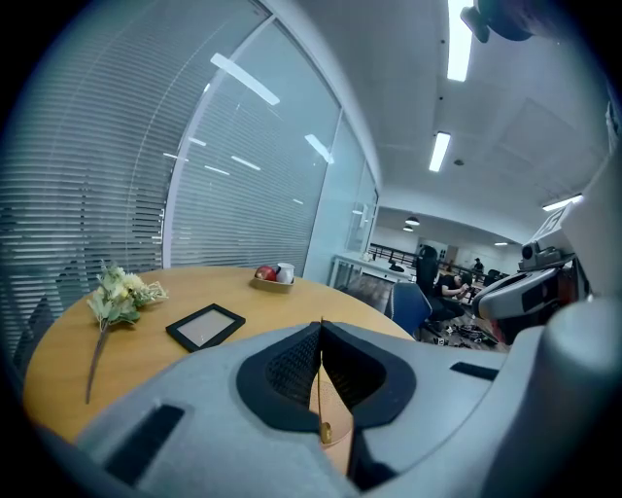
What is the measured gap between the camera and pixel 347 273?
2.670m

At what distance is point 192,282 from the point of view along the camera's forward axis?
0.435m

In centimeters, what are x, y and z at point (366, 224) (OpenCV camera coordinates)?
(122.8, -60.1, 331.5)

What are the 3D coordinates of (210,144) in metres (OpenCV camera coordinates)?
(-0.462, -0.467, 0.485)

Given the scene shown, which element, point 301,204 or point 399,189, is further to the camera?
point 399,189

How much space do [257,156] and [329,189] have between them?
892 millimetres

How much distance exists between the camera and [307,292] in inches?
24.60

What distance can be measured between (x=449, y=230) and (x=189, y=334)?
5687mm

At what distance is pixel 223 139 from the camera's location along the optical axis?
20.50 inches

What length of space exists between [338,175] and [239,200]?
121.8 cm

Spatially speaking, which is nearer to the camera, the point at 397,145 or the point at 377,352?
the point at 377,352

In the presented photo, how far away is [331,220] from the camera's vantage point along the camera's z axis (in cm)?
166.8

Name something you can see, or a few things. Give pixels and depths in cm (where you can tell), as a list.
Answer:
- cup (285,273): 56.5 cm
- thin golden spoon (327,431)

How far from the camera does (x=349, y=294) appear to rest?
8.313 ft

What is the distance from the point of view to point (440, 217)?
322.8 centimetres

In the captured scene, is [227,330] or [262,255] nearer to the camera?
[227,330]

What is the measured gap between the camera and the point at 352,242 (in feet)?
8.511

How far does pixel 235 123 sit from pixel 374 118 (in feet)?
9.277
